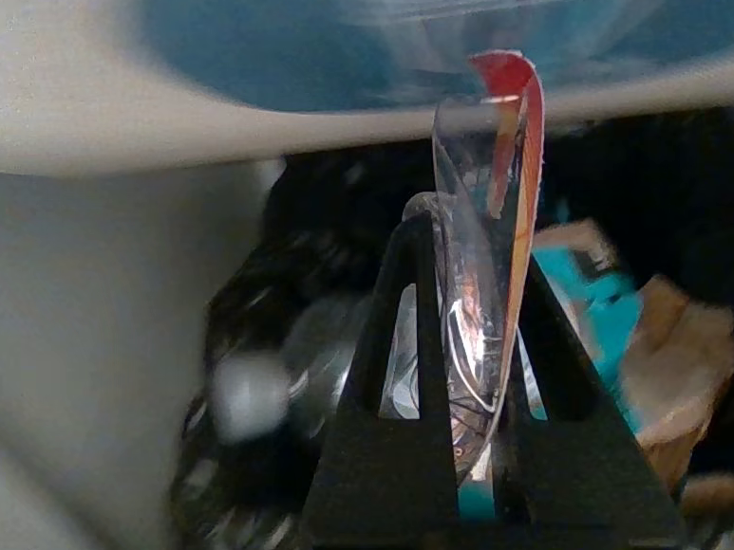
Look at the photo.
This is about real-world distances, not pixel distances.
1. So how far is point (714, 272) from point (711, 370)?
47 millimetres.
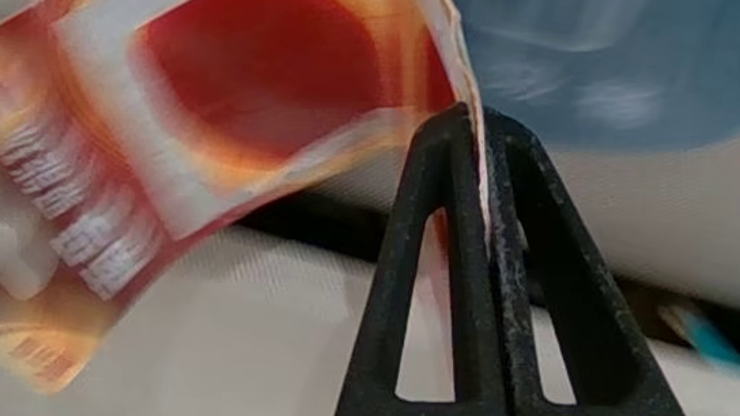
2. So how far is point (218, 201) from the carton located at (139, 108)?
25 millimetres.
